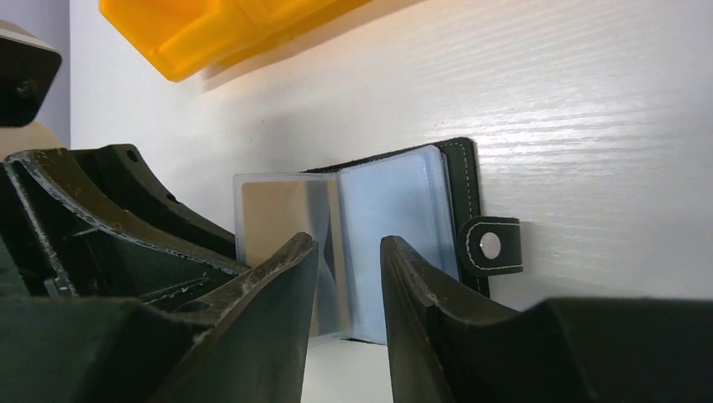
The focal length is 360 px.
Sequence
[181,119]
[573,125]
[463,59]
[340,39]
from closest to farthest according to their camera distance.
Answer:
[573,125], [463,59], [340,39], [181,119]

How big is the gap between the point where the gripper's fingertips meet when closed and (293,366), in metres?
0.057

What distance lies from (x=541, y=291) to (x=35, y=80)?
251 mm

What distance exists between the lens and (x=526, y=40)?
0.156 m

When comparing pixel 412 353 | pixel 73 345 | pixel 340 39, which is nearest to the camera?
pixel 73 345

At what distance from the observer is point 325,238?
206mm

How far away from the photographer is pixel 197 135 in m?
0.324

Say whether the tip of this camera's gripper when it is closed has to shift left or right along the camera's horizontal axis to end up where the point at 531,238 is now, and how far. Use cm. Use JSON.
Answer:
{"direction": "right", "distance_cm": 7.9}

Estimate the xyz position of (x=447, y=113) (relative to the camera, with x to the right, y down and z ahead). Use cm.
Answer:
(4.6, -4.3, 17.9)

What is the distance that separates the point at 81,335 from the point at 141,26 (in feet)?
1.014

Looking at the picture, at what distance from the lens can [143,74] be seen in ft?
1.286

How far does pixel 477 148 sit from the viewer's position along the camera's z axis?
0.169 meters

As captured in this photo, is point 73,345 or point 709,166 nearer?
point 73,345

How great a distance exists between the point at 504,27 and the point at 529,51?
17mm

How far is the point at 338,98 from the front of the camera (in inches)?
8.73

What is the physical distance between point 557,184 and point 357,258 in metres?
0.107

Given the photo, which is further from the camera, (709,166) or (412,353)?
(709,166)

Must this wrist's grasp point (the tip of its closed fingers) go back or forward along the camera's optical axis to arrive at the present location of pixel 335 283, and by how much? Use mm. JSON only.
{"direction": "forward", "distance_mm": 56}

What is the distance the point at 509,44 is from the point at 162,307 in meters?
0.199

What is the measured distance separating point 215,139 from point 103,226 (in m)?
0.166

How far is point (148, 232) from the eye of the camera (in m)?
0.162

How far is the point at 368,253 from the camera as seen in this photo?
0.201 meters

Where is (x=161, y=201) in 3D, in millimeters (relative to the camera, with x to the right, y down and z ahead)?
(-101, 1, 190)

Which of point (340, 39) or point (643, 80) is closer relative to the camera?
point (643, 80)

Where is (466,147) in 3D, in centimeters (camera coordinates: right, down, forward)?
(5.3, -2.5, 17.1)

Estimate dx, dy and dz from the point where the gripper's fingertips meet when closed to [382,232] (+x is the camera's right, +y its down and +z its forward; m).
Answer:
(0.018, -0.001, 0.047)

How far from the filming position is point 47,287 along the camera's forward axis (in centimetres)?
15.3
